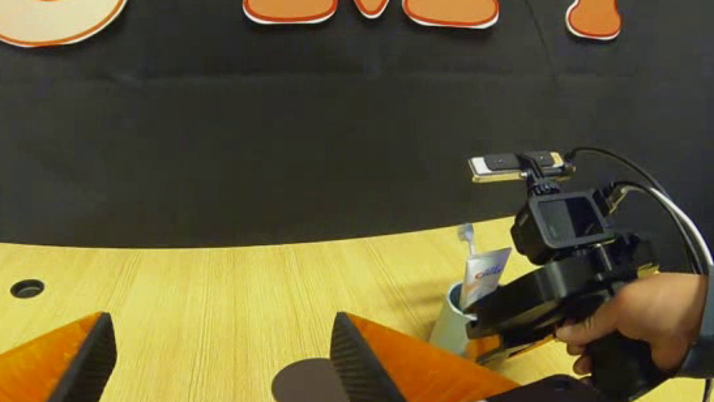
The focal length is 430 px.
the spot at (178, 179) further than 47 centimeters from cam yes
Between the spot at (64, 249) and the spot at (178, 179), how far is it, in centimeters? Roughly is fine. I get 29 centimeters.
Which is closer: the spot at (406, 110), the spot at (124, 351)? Closer: the spot at (124, 351)
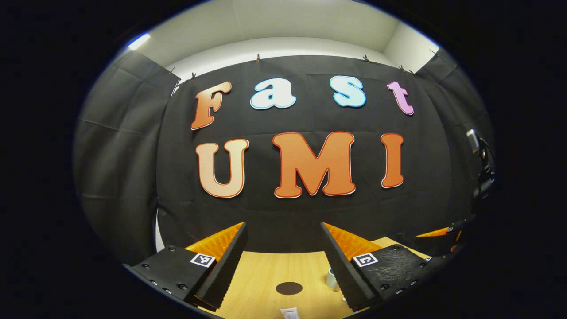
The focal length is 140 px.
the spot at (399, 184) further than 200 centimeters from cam no
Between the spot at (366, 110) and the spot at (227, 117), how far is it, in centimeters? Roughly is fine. I get 87 centimeters.
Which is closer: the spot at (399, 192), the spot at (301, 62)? Closer: the spot at (399, 192)
